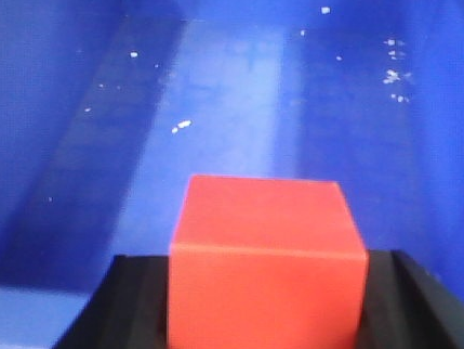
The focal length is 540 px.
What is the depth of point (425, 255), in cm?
39.3
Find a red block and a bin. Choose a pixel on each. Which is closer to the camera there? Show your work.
Red block: at (270, 255), depth ≈ 9.2 cm
Bin: at (119, 49), depth ≈ 57.4 cm
Depths: 9.2 < 57.4
Answer: red block
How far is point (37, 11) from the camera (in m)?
0.425
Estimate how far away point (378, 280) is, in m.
0.103
